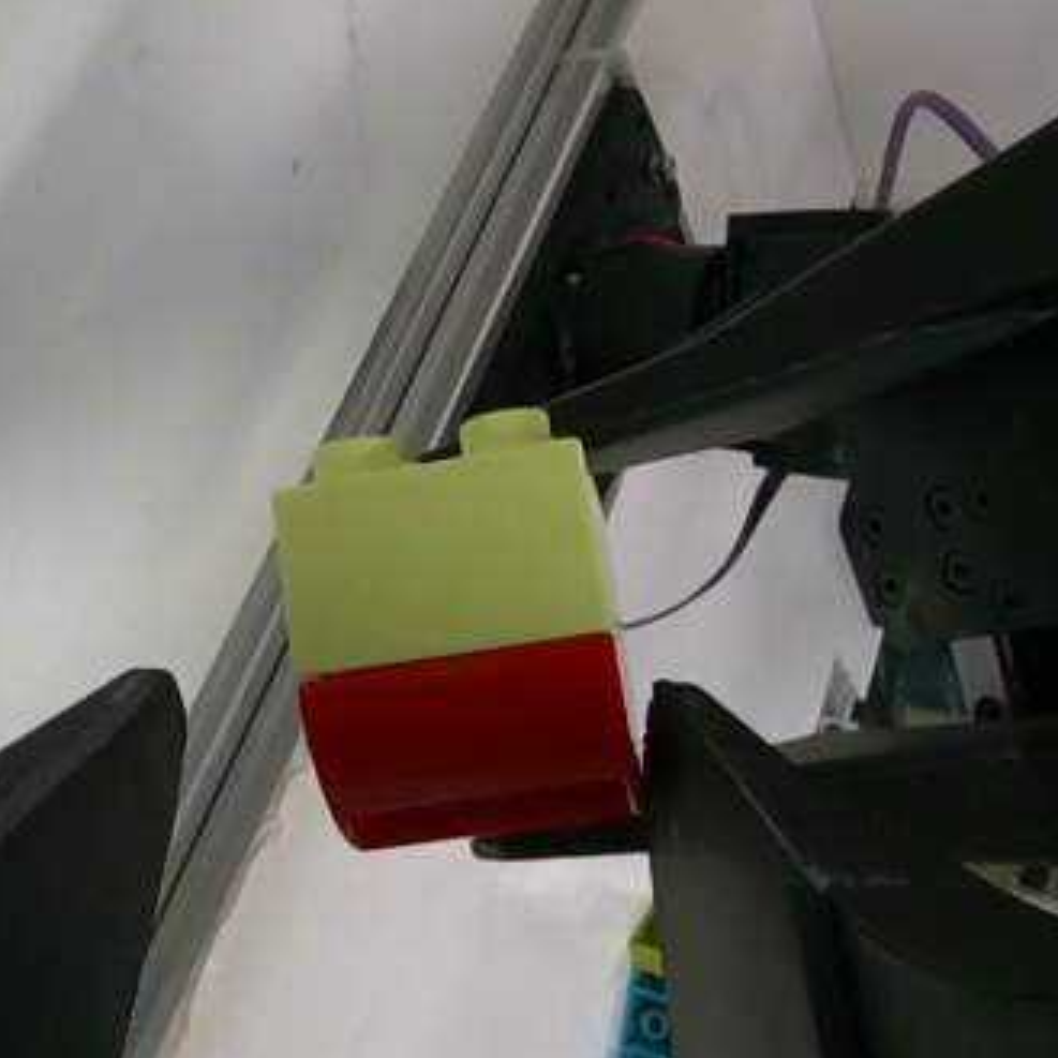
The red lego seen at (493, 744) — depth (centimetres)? 12.8
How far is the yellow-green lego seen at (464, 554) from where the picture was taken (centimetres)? 12.9
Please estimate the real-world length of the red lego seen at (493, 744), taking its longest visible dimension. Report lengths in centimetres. 3.2
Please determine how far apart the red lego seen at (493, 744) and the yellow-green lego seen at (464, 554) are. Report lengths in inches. 0.8
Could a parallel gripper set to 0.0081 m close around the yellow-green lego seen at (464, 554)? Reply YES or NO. NO
